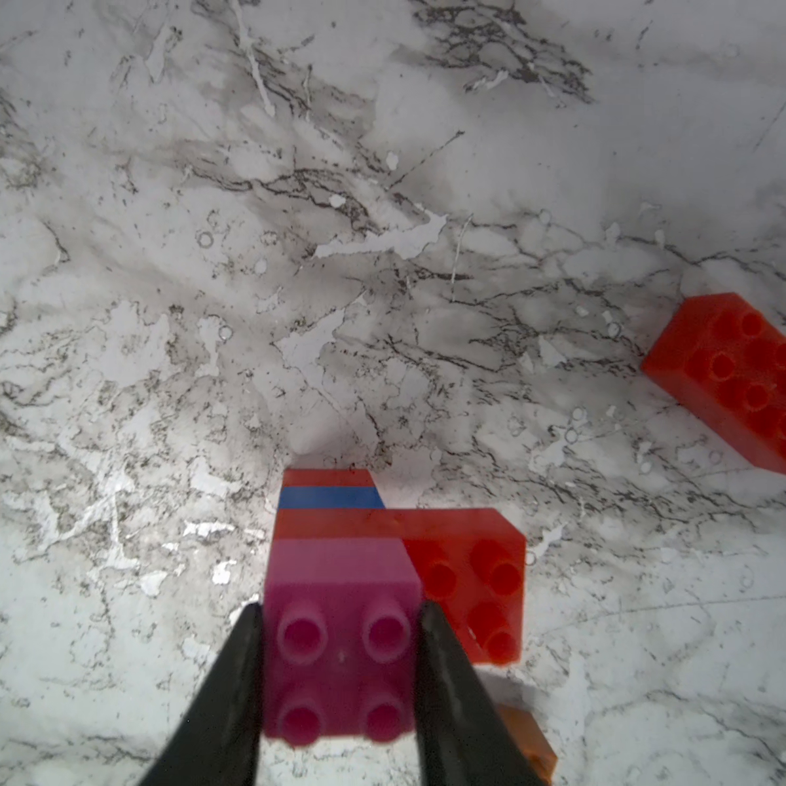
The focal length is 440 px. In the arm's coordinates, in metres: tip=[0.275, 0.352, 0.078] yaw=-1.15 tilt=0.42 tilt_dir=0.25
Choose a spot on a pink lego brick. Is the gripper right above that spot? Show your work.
Pink lego brick: pixel (342, 601)
Where the gripper would land: (345, 632)
Error right in the image ≈ -0.001 m
Error up in the image ≈ 0.012 m
Image right, in the arm's axes = (cos(yaw), sin(yaw)) = (cos(-1.15), sin(-1.15)) = (0.408, -0.913)
Image up, in the arm's axes = (-sin(yaw), cos(yaw)) = (0.913, 0.408)
Move = error right × image right + error up × image up = -0.001 × (0.408, -0.913) + 0.012 × (0.913, 0.408) = (0.011, 0.006) m
Target = tip + move = (0.275, 0.352) + (0.011, 0.006) = (0.286, 0.358) m
Length of the move = √(0.011² + 0.006²) = 0.013 m
Lined up (within 0.02 m)? 0.013 < 0.02, so yes
